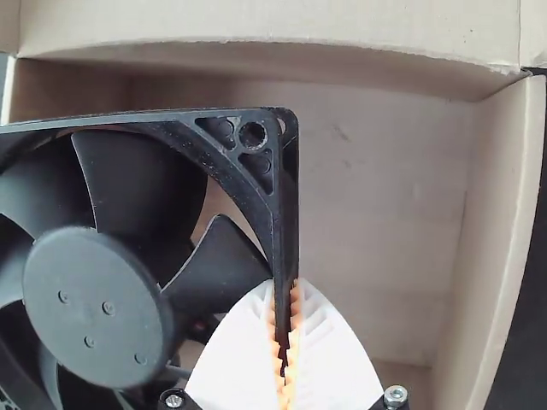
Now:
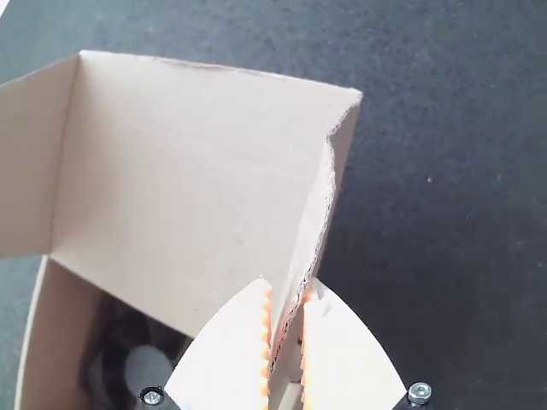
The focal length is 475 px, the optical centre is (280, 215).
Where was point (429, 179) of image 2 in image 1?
out of view
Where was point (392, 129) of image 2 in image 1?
out of view
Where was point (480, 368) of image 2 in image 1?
out of view
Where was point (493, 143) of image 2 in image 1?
out of view
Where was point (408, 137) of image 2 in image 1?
out of view
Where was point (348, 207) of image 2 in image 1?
out of view
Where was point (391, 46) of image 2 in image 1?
out of view
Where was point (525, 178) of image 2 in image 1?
out of view
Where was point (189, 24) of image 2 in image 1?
out of view
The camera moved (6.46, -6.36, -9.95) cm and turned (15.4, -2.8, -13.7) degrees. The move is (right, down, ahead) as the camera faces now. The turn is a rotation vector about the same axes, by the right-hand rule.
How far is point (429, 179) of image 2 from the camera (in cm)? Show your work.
Match in image 1: out of view, so can't triangulate
Depth by eye ≈ 28.3 cm
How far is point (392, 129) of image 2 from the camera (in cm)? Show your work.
Match in image 1: out of view, so can't triangulate
Depth by eye ≈ 29.7 cm
